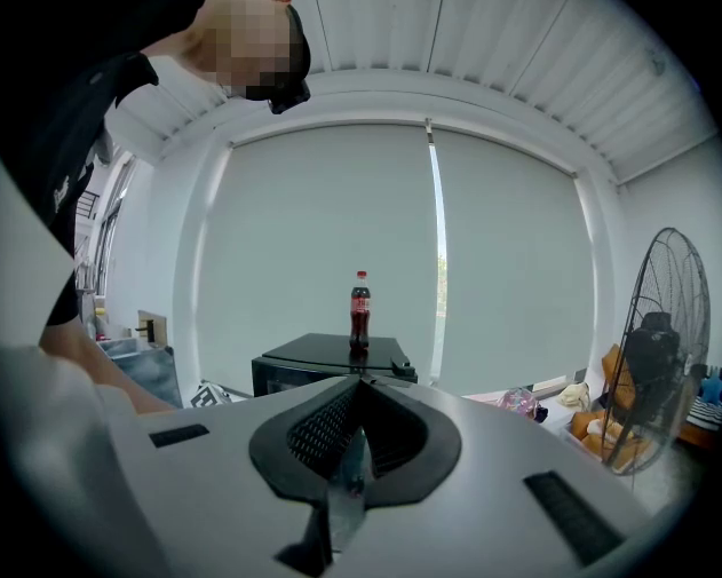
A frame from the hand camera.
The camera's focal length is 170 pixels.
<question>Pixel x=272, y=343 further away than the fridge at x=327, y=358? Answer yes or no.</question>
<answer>Yes</answer>
